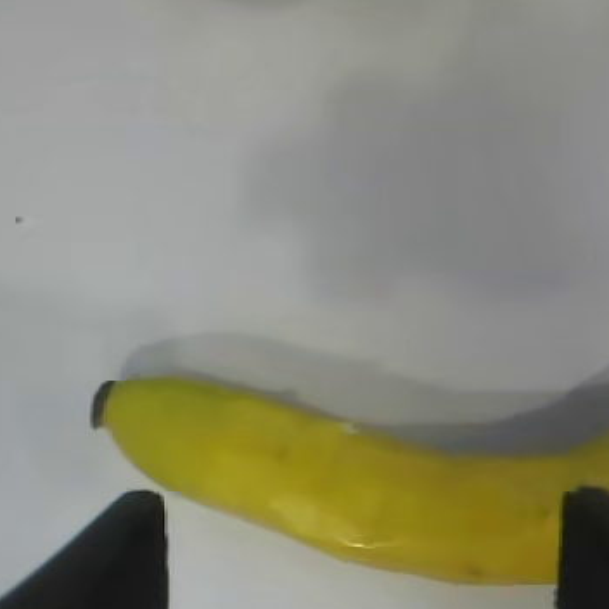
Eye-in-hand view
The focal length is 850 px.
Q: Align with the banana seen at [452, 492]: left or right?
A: Right.
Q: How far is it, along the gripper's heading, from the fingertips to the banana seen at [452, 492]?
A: 0.088 meters.
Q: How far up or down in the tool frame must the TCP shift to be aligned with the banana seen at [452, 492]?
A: 0.046 meters down.
